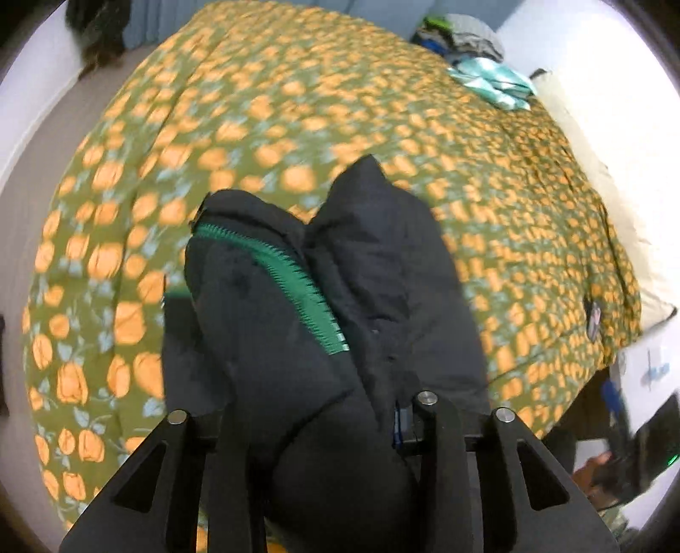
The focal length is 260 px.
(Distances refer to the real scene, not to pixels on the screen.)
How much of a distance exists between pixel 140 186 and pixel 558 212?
1.25 meters

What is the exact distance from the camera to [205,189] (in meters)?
0.29

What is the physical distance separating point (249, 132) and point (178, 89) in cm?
23.1

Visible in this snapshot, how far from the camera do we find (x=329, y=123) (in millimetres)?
427

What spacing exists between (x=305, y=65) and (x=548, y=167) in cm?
109.9

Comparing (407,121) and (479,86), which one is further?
(479,86)

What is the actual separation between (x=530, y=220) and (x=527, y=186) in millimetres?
222

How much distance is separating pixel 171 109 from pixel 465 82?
138.0 cm

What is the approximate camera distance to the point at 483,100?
936mm

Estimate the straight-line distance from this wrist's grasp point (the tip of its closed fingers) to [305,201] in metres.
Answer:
0.26

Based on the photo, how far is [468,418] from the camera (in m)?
0.07

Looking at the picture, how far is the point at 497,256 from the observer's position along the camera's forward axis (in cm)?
48.4

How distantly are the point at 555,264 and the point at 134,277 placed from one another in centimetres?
98.7

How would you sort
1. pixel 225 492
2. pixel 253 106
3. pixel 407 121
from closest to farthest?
pixel 225 492 → pixel 253 106 → pixel 407 121

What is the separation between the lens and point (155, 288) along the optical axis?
0.778 feet

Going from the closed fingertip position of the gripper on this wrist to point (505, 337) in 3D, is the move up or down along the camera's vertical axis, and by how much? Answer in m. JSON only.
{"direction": "down", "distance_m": 0.063}

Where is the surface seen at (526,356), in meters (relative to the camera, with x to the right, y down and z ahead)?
(0.361, 0.142, 0.391)

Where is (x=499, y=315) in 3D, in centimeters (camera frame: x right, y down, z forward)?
(29.5, 6.1, 41.0)

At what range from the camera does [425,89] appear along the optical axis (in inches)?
27.54

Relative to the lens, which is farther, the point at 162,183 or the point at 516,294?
the point at 516,294

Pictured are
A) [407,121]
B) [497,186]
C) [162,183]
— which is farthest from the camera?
[497,186]

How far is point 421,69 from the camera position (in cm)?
80.2

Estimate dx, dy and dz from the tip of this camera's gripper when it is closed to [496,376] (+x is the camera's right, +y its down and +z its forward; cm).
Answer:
(26.0, 11.9, 22.1)

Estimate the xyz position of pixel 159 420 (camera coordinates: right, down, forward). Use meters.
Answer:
(-0.180, 0.140, 0.191)

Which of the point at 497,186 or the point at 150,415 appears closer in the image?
the point at 150,415

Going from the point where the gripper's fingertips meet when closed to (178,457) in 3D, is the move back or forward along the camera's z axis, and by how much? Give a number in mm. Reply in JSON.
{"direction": "back", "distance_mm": 83}

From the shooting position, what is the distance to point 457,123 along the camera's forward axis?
0.67 meters
